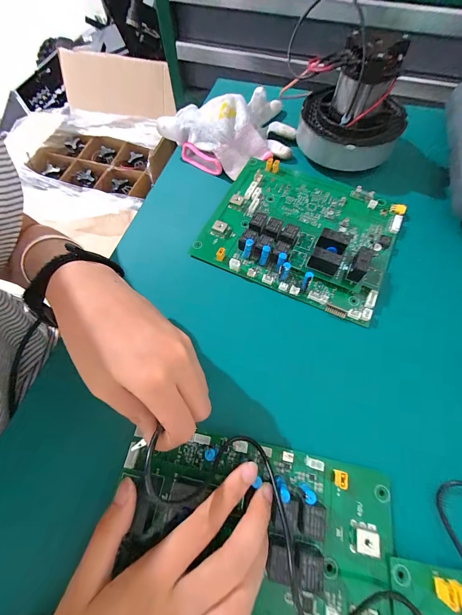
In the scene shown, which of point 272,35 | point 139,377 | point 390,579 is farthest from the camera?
point 272,35

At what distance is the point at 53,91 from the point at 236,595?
1.979 meters

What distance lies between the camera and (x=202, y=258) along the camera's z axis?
285 millimetres

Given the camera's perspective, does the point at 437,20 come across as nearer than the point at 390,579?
No

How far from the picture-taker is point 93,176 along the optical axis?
90.9 centimetres

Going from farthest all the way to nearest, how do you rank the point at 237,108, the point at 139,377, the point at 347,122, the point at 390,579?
the point at 237,108
the point at 347,122
the point at 390,579
the point at 139,377

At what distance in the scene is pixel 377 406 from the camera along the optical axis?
0.745ft

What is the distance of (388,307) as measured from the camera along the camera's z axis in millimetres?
257

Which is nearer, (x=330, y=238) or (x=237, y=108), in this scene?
(x=330, y=238)

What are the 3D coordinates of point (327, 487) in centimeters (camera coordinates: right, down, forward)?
(7.4, 13.7, 19.3)

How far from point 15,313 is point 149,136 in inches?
38.66

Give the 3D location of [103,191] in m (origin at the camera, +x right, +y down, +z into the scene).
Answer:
(-0.423, -0.387, 0.847)

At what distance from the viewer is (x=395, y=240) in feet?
0.936

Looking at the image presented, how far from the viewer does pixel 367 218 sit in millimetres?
300

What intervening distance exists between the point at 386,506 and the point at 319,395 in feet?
0.288

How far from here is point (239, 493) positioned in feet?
0.541

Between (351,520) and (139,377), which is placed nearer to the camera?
(139,377)

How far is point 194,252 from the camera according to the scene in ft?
0.945

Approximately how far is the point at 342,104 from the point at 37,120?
46.20 inches

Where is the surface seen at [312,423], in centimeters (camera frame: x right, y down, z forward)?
(7.1, 10.1, 22.2)

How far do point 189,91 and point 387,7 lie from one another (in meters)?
0.389

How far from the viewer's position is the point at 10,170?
24.6cm

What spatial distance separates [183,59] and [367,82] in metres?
0.437
